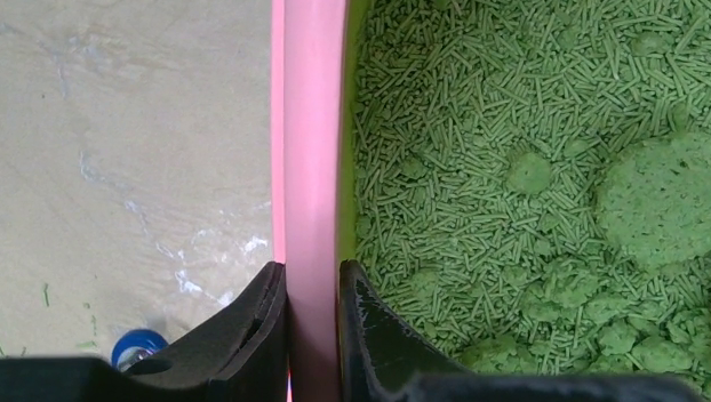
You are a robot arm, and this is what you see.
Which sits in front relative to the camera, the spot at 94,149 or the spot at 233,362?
spot at 233,362
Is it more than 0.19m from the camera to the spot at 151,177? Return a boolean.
True
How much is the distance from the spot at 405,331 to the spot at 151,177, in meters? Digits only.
0.220
